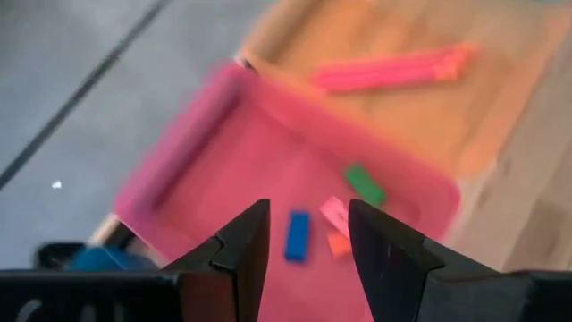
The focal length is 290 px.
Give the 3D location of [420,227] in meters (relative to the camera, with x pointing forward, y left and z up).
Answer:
(0.277, -0.128, -0.061)

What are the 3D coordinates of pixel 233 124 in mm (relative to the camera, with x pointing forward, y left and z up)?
(345, 64, 46)

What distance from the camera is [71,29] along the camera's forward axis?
1.626m

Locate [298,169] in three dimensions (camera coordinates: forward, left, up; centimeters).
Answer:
(31.6, -1.2, -0.6)

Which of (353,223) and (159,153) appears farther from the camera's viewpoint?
(159,153)

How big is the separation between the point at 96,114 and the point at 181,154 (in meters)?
1.411

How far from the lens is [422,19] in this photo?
1.133 feet

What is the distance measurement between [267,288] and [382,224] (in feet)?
0.759

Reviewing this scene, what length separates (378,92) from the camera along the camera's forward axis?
0.327m

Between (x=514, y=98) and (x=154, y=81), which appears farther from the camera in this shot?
(x=154, y=81)

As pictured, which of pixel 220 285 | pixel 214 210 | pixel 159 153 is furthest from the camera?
pixel 214 210

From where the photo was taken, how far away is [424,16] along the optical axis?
34.6 centimetres

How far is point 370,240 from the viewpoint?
3.38 inches

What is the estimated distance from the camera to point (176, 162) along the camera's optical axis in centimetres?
31.5

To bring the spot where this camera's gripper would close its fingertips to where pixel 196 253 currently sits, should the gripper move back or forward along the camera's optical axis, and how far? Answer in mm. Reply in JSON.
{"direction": "back", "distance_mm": 44}

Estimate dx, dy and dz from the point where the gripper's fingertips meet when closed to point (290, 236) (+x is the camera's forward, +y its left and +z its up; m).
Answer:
(0.176, 0.007, -0.053)

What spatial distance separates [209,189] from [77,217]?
4.215ft

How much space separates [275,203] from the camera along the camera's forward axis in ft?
1.012

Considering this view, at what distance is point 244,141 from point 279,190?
0.072 meters

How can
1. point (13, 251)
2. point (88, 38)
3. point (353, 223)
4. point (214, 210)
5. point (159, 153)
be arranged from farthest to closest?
point (88, 38) > point (13, 251) > point (214, 210) > point (159, 153) > point (353, 223)

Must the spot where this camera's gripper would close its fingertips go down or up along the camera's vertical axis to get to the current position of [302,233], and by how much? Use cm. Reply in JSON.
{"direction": "down", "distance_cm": 4.9}

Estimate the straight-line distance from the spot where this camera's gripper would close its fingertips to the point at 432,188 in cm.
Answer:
18.8

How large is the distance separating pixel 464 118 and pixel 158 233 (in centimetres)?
33.6

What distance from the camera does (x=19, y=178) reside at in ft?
4.563

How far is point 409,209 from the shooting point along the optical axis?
0.934 feet

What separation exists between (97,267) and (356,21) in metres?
0.394

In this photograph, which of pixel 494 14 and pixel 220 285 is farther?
pixel 494 14
